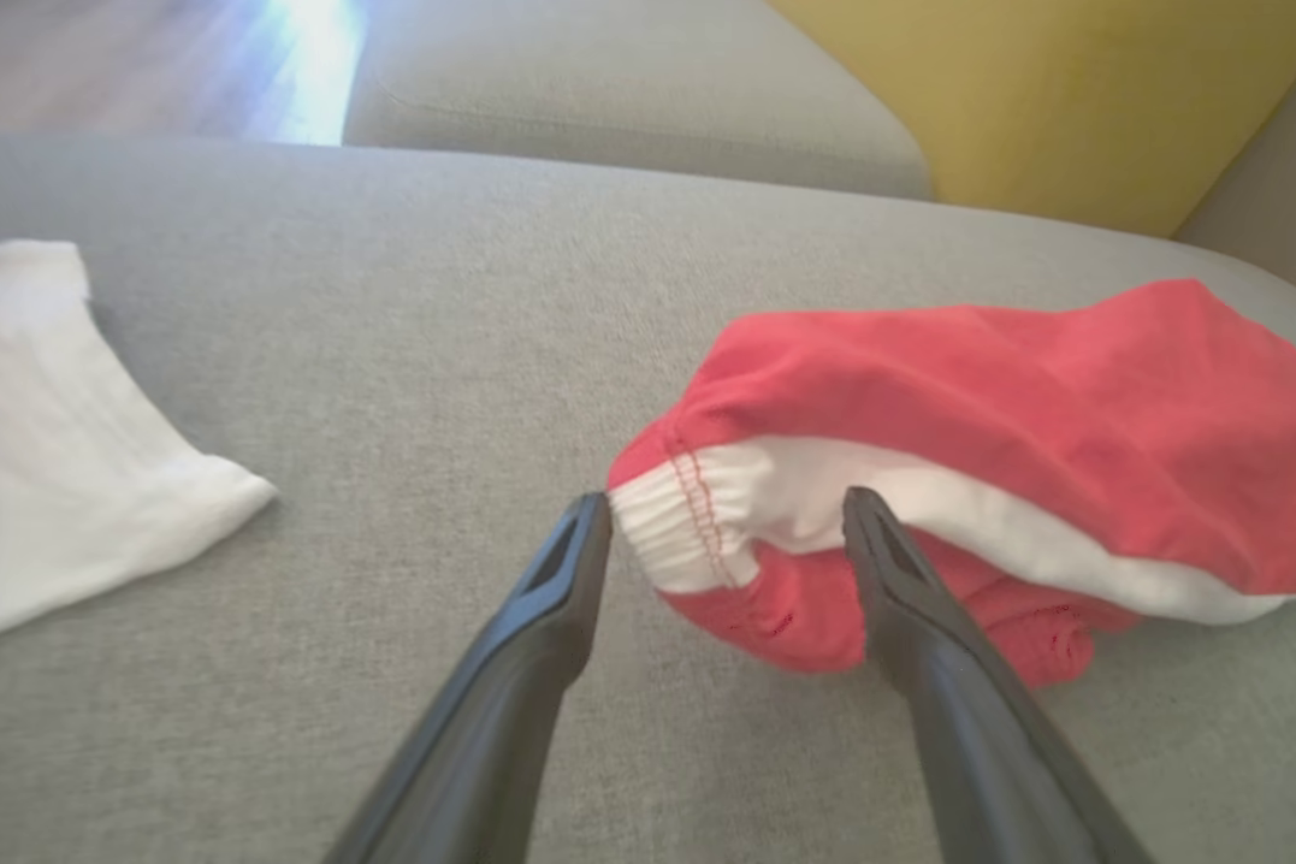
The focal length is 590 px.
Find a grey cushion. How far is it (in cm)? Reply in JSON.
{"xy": [652, 83], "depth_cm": 51.5}
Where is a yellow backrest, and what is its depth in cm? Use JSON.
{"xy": [1080, 104], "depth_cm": 54.8}
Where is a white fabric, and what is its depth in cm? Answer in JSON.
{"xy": [90, 498], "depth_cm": 13.0}
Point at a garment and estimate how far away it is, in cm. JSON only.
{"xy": [1123, 465], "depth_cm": 14.5}
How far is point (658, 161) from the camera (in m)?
0.507
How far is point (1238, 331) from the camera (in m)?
0.225
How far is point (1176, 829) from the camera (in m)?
0.156
